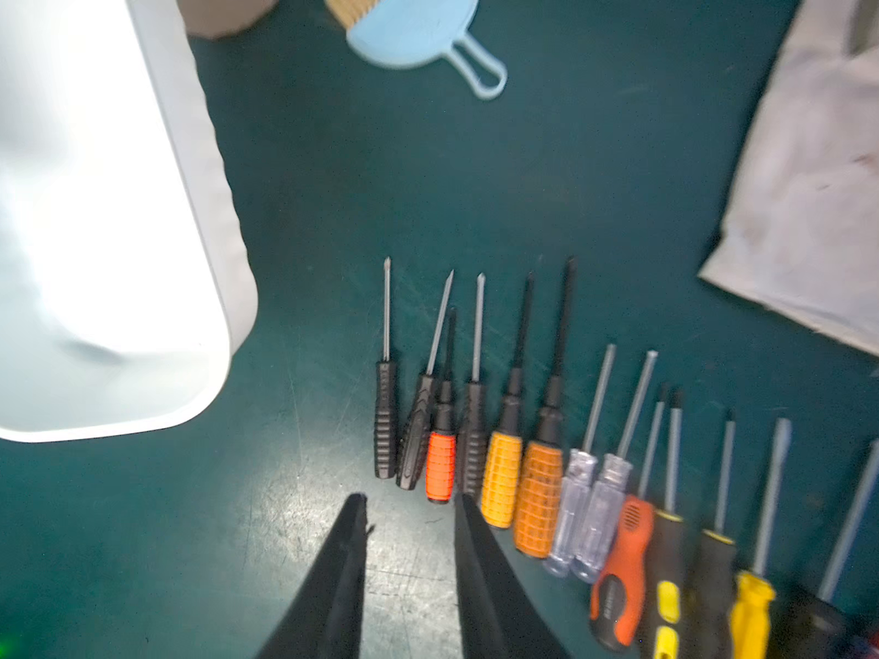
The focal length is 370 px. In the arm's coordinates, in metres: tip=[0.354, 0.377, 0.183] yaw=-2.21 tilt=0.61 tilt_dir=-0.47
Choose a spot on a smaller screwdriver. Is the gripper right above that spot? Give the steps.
Smaller screwdriver: at (385, 422)
Spot straight below the gripper: (435, 434)
Error right in the image ≈ -0.035 m
Error up in the image ≈ 0.007 m
Image right, in the arm's axes = (cos(yaw), sin(yaw)) = (cos(-2.21), sin(-2.21)) = (-0.597, -0.803)
Image up, in the arm's axes = (-sin(yaw), cos(yaw)) = (0.803, -0.597)
Move = error right × image right + error up × image up = -0.035 × (-0.597, -0.803) + 0.007 × (0.803, -0.597) = (0.027, 0.024) m
Target = tip + move = (0.354, 0.377) + (0.027, 0.024) = (0.381, 0.401) m
Length of the move = √(0.027² + 0.024²) = 0.036 m
Lined up (within 0.02 m)? 0.036 ≥ 0.02, so no
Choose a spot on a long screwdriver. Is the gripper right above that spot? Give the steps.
Long screwdriver: at (543, 461)
Spot straight below the gripper: (435, 434)
Error right in the image ≈ 0.069 m
Error up in the image ≈ -0.012 m
Image right, in the arm's axes = (cos(yaw), sin(yaw)) = (cos(-2.21), sin(-2.21)) = (-0.597, -0.803)
Image up, in the arm's axes = (-sin(yaw), cos(yaw)) = (0.803, -0.597)
Move = error right × image right + error up × image up = 0.069 × (-0.597, -0.803) + (-0.012) × (0.803, -0.597) = (-0.051, -0.048) m
Target = tip + move = (0.354, 0.377) + (-0.051, -0.048) = (0.303, 0.329) m
Length of the move = √((-0.051)² + (-0.048)²) = 0.070 m
Lined up (within 0.02 m)? 0.070 ≥ 0.02, so no
